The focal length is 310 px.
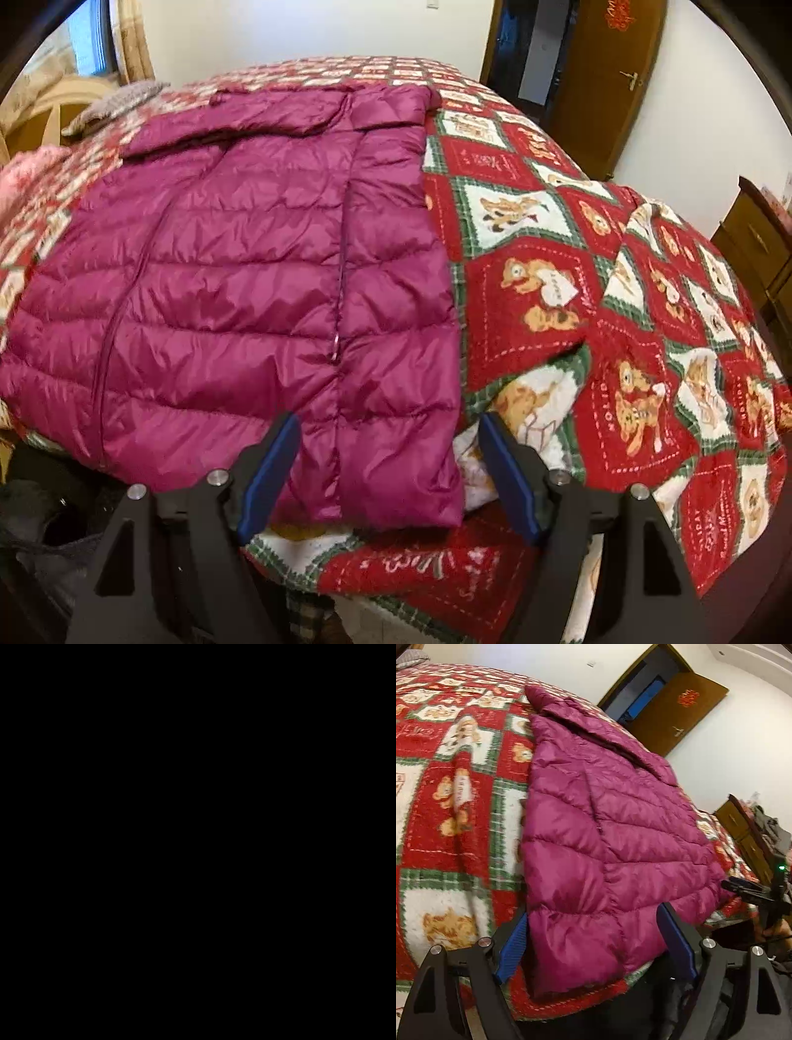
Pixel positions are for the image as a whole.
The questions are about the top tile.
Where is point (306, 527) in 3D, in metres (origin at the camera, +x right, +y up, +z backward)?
(-0.044, -0.103, -0.140)

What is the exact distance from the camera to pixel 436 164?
0.26 metres

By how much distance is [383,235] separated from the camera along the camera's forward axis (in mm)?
187

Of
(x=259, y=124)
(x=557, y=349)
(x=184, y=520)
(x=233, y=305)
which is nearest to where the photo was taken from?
(x=184, y=520)

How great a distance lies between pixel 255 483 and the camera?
0.235 ft

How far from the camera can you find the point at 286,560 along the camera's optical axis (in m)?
0.13

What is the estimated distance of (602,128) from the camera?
1341mm

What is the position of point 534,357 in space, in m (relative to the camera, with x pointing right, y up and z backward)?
(0.069, -0.009, -0.130)

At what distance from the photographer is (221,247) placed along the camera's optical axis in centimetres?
18.2

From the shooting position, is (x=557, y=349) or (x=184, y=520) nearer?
(x=184, y=520)

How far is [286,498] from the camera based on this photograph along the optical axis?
0.13 m

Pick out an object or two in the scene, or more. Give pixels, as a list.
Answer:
- brown door (609, 85)

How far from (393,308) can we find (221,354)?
10.1 centimetres

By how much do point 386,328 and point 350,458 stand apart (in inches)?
2.79

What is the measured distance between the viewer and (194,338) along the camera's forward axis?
0.516 feet

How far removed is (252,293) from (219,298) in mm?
22

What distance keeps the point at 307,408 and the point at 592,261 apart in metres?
0.21

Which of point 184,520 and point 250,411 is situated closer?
point 184,520
